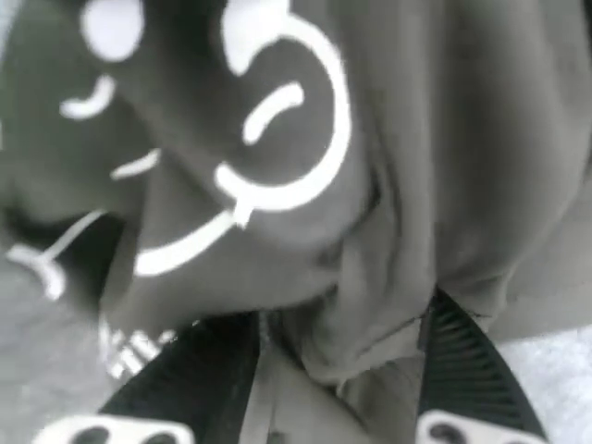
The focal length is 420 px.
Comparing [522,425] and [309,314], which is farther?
[309,314]

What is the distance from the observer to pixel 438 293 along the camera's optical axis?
0.378ft

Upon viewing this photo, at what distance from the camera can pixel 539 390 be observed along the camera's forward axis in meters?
0.14

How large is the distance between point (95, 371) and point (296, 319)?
3.32 inches

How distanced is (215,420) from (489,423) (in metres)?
0.05

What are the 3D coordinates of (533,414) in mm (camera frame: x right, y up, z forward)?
(42, -35, 77)

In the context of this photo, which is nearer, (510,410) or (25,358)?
(510,410)

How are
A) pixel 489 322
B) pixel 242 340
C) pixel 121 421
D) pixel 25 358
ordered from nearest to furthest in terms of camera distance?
pixel 121 421
pixel 242 340
pixel 489 322
pixel 25 358

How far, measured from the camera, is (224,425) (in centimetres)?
8.7

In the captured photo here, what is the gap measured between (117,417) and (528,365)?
0.13 m

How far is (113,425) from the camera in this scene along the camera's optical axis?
7.2cm

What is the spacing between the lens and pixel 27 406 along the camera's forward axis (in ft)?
0.52

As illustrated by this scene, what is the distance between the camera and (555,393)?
143mm

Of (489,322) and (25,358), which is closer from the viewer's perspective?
(489,322)

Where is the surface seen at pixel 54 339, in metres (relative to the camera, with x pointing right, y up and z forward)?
(-0.086, -0.040, 0.143)

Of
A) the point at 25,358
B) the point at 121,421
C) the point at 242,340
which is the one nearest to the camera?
the point at 121,421

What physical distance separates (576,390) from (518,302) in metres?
0.05

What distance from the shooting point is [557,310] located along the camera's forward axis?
0.417 feet

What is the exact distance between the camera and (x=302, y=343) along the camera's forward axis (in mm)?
117

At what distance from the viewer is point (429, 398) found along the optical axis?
8.1 centimetres

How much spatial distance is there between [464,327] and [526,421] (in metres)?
0.03

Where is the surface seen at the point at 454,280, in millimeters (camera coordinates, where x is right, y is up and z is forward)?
(42, -16, 117)
